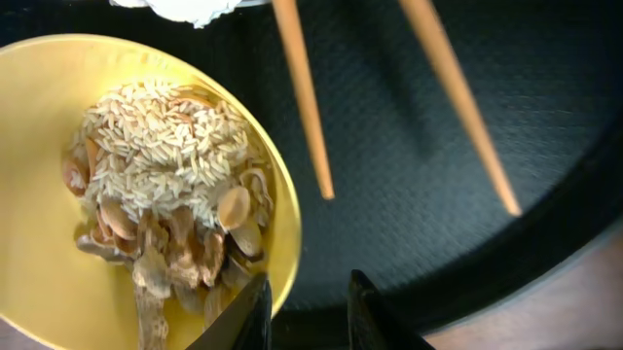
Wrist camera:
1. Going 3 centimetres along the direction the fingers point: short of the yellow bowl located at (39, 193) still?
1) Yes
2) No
1)
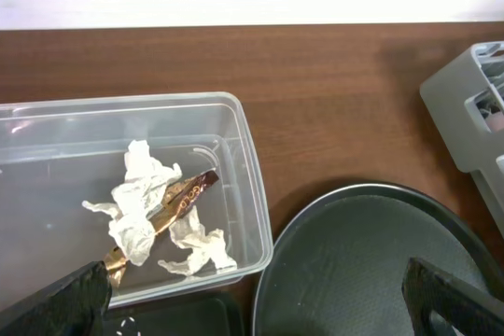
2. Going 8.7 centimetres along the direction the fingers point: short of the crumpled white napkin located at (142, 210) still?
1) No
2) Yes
2)
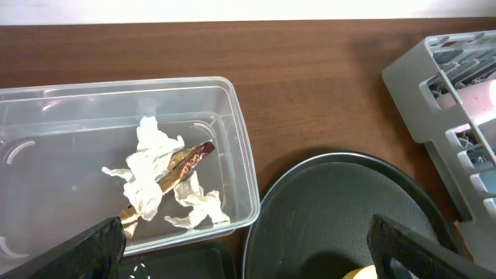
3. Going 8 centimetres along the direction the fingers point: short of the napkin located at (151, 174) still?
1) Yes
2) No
1)
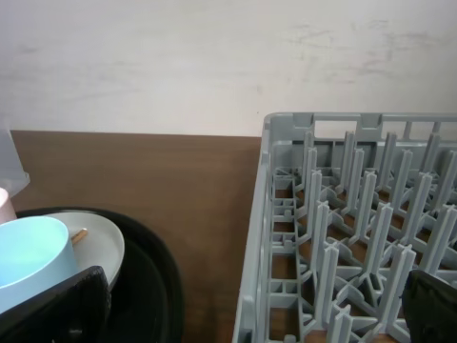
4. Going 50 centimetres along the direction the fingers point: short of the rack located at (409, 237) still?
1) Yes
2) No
2)
